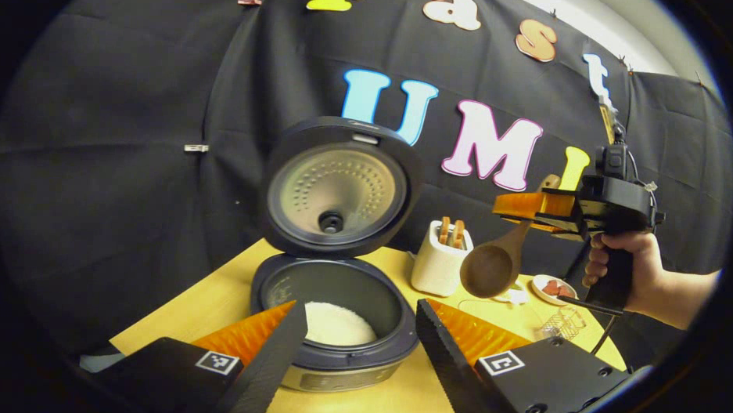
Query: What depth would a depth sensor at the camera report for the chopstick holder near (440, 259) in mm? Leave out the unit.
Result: 597
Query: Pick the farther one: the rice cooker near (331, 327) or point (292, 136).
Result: rice cooker near (331, 327)
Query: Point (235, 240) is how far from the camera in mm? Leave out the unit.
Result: 932
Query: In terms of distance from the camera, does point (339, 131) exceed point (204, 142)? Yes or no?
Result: no
